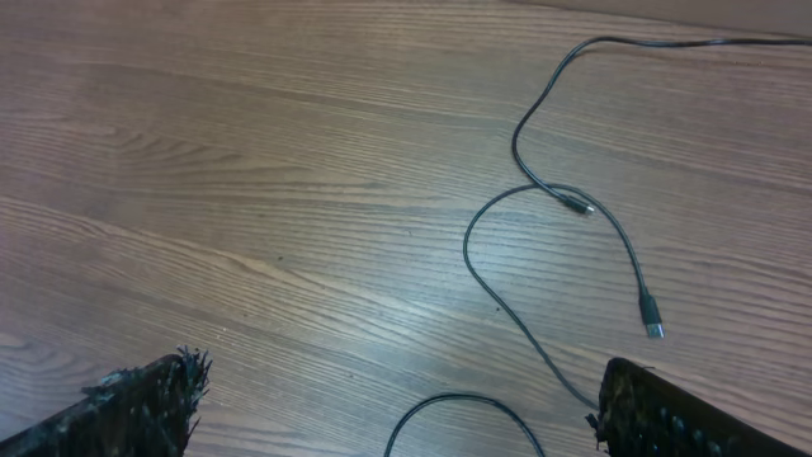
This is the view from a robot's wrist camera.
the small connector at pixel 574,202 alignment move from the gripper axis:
right 180 mm / down 86 mm
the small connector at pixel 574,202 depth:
435 mm
